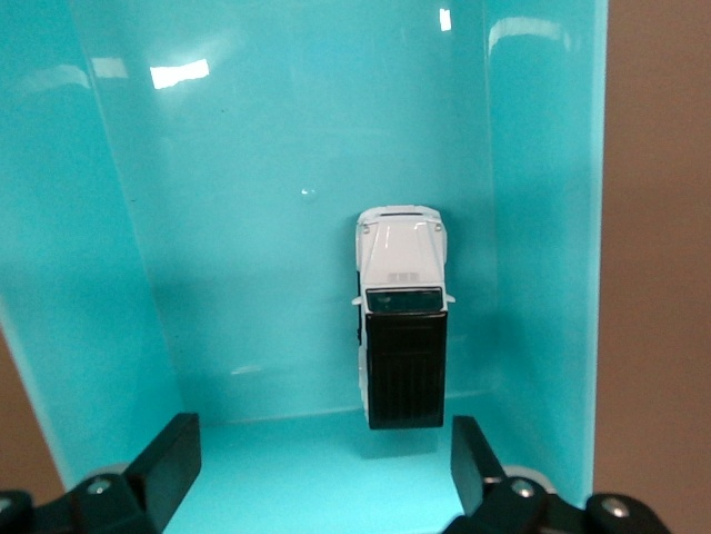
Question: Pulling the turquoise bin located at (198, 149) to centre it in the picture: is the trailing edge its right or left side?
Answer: left

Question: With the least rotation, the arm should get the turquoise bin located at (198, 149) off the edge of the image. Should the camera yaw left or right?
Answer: right

